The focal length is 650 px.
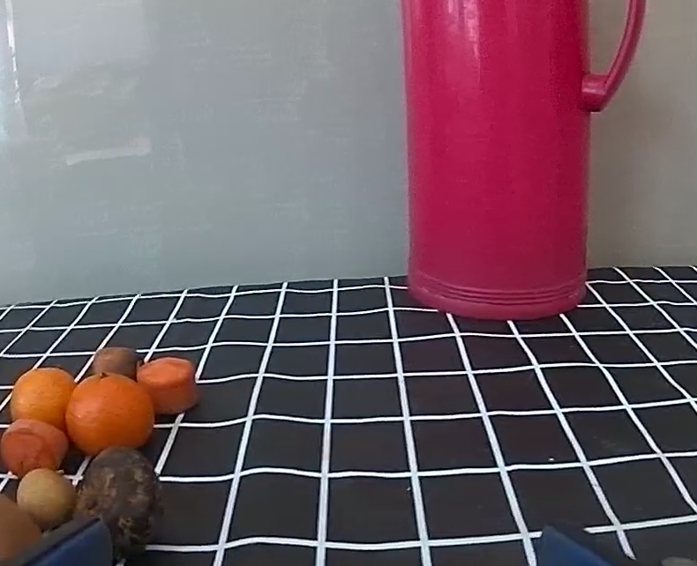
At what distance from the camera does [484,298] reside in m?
0.429

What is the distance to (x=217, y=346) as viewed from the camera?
1.352ft

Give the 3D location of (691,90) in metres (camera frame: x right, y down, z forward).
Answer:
(0.297, -0.176, 0.501)

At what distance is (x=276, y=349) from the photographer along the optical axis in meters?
0.400

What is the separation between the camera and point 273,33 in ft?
1.611

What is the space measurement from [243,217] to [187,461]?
11.06 inches

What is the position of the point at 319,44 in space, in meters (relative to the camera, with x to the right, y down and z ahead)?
(-0.021, -0.189, 0.495)

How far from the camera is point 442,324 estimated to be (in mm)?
425

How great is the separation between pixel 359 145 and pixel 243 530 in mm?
349

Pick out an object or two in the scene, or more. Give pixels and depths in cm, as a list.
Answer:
- tall pink thermos jug (498, 60): 39.0 cm

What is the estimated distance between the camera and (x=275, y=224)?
536 millimetres

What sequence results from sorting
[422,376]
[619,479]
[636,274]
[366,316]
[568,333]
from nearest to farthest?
[619,479], [422,376], [568,333], [366,316], [636,274]

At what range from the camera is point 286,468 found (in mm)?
281

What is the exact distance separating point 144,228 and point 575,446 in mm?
391

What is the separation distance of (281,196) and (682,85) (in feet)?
1.178

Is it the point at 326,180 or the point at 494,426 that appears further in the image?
the point at 326,180

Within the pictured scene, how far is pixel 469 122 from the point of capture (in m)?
0.409

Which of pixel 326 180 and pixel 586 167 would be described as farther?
pixel 326 180
